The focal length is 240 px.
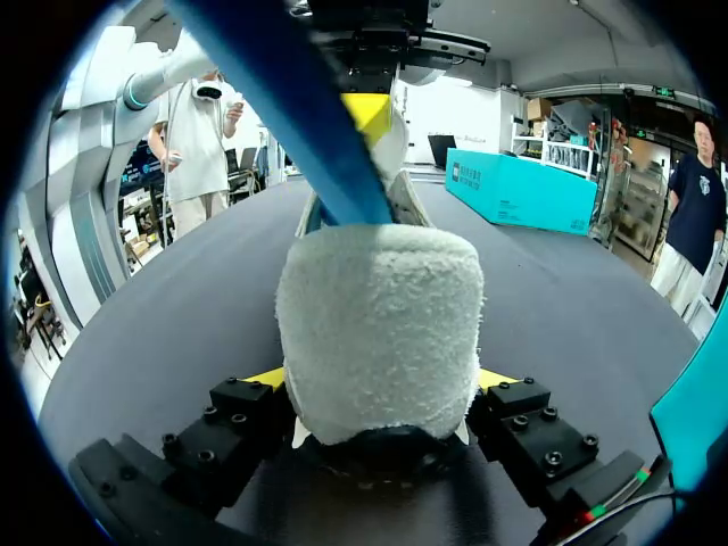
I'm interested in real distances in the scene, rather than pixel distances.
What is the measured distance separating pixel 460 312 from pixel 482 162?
1.637 feet

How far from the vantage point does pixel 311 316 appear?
0.203 ft

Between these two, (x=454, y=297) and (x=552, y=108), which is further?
(x=552, y=108)

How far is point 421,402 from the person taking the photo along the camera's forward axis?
0.06 m

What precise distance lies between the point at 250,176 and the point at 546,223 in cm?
233.0

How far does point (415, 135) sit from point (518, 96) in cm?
251.3

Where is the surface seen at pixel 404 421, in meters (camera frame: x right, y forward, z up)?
(0.006, 0.060, -0.041)

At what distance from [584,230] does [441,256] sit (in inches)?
24.37

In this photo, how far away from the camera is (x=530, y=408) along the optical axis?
0.207 feet

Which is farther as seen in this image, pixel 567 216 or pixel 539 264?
pixel 567 216

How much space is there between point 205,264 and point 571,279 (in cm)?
51.7

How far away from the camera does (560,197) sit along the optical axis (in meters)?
0.39

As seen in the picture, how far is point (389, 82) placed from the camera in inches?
2.89

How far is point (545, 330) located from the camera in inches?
6.98

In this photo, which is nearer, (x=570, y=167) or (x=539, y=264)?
(x=539, y=264)

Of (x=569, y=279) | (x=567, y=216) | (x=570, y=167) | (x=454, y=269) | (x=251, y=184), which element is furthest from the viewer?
(x=570, y=167)

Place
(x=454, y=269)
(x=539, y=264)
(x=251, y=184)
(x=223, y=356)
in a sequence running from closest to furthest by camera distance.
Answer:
(x=454, y=269) → (x=223, y=356) → (x=539, y=264) → (x=251, y=184)

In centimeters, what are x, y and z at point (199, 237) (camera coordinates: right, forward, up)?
(-36.9, 37.7, 8.7)

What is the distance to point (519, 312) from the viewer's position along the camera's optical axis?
0.20 meters

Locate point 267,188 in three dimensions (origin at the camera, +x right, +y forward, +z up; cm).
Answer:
(-44.3, 80.6, 35.7)

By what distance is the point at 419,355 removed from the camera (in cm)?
6.0

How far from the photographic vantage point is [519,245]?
1.137 ft

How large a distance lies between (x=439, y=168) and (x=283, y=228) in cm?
137.3
